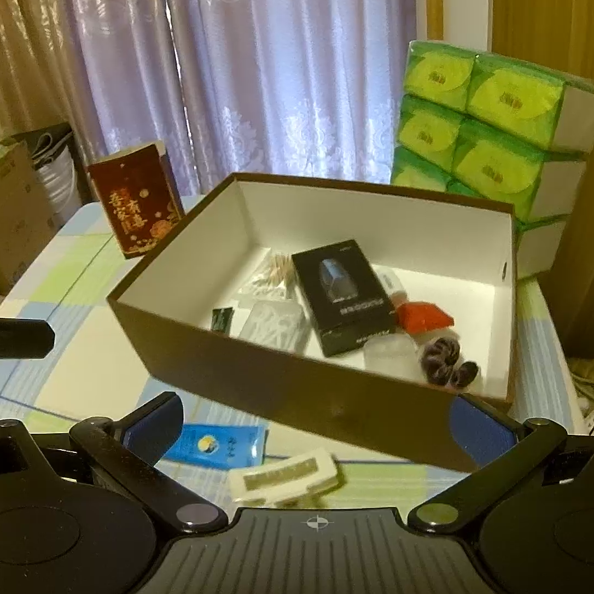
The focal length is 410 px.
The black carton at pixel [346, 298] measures 0.078 metres across.
